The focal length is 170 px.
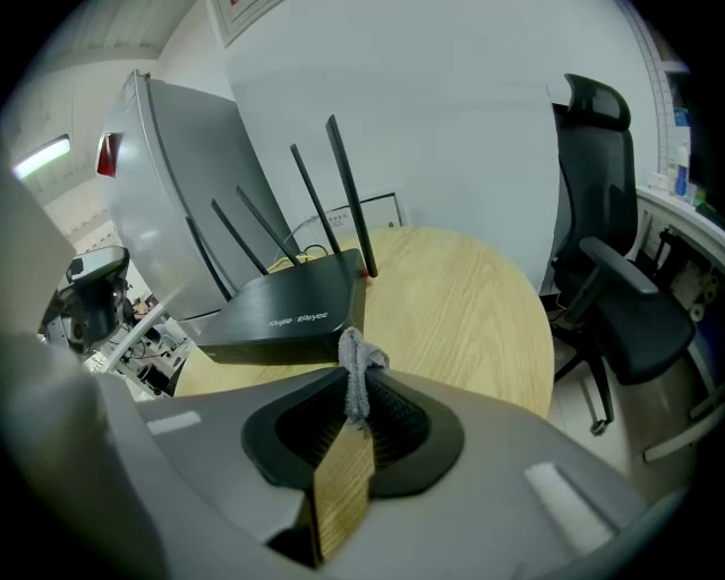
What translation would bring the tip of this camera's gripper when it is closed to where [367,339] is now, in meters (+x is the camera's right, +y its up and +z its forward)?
(0.013, 0.000, 0.058)

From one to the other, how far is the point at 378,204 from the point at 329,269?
311mm

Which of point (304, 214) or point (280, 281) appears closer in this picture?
point (280, 281)

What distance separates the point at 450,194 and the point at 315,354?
0.472 metres

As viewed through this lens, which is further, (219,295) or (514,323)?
(219,295)

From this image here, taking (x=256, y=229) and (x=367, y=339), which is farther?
(x=256, y=229)

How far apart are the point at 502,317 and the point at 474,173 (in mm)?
400

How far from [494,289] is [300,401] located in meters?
0.203

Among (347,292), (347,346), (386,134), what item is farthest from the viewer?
(386,134)

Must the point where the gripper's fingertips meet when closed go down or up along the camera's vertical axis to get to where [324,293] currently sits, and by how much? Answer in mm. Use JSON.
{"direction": "up", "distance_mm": 45}

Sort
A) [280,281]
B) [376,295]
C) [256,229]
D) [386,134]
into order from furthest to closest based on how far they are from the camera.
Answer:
[256,229] > [386,134] > [280,281] > [376,295]

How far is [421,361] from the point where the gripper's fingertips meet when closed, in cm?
6.1

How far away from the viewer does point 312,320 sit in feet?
0.480

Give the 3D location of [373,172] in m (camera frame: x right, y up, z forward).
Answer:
(0.032, 0.302, 0.405)

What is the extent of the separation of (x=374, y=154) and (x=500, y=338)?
467 millimetres

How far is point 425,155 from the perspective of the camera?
345mm

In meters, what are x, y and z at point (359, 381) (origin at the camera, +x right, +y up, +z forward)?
(-0.001, -0.059, 0.098)

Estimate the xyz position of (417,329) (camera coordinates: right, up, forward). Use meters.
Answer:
(0.054, -0.041, 0.156)

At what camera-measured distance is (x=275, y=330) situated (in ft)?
0.495

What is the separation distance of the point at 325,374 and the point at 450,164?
49.2 cm

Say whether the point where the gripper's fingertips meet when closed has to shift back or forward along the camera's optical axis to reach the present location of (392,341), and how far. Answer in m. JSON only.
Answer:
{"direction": "forward", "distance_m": 0.047}

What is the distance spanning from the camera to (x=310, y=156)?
410 millimetres

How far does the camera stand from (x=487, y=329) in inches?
5.05

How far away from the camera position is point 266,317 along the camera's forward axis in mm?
173

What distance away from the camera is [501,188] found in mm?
330

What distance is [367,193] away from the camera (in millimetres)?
444

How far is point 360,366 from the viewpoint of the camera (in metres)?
0.101
